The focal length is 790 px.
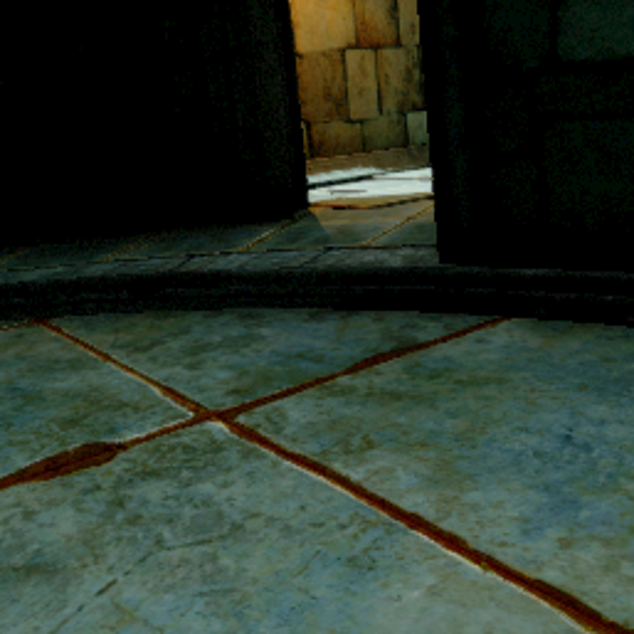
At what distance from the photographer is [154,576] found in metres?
1.46

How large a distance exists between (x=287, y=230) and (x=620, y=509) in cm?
364

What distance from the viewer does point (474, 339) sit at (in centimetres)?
257

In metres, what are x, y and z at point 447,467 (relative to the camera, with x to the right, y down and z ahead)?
(0.28, 0.30, 1.73)

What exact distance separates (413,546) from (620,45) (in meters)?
1.86

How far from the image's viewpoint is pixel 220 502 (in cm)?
169

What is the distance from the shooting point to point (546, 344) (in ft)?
8.03

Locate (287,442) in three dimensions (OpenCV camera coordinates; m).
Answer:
(-0.07, 0.28, 1.94)

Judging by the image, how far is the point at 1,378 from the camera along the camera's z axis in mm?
2698

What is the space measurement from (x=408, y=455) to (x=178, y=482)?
505 millimetres

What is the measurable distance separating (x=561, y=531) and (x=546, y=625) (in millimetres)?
259

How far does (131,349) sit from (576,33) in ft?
6.30

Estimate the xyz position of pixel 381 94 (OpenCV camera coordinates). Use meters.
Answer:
(0.70, -2.42, 8.22)

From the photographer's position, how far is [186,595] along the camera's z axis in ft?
4.57

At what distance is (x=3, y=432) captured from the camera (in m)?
2.21

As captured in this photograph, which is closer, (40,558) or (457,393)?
(40,558)

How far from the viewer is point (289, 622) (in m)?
1.29

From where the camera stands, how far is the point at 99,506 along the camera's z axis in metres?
1.73

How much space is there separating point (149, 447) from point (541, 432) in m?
0.93
